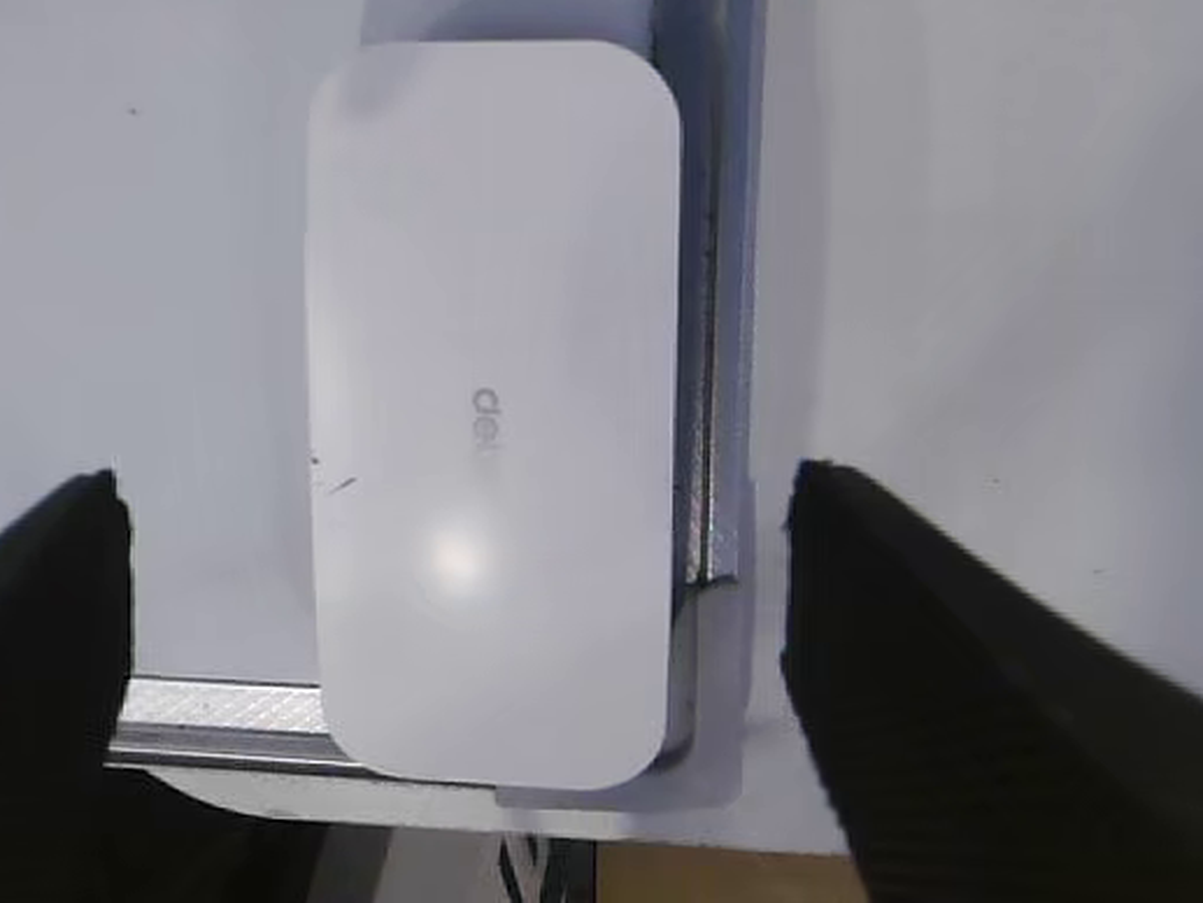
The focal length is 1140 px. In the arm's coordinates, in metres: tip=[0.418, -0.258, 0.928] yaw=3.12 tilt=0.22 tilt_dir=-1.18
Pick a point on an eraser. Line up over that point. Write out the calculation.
Eraser: at (494, 417)
Going straight down, the gripper lands at: (481, 374)
Error right in the image ~ 0.002 m
Error up in the image ~ -0.007 m
Image right, in the arm's axes = (cos(yaw), sin(yaw)) = (cos(3.12), sin(3.12)) = (-1.000, 0.022)
Image up, in the arm's axes = (-sin(yaw), cos(yaw)) = (-0.022, -1.000)
Move = error right * image right + error up * image up = 0.002 * (-1.000, 0.022) + (-0.007) * (-0.022, -1.000) = (-0.002, 0.007) m
Target = tip + move = (0.418, -0.258) + (-0.002, 0.007) = (0.416, -0.251) m
Length of the move = sqrt((-0.002)**2 + 0.007**2) = 0.007 m
Lined up to begin with (within 0.02 m)? 0.007 < 0.02, so yes
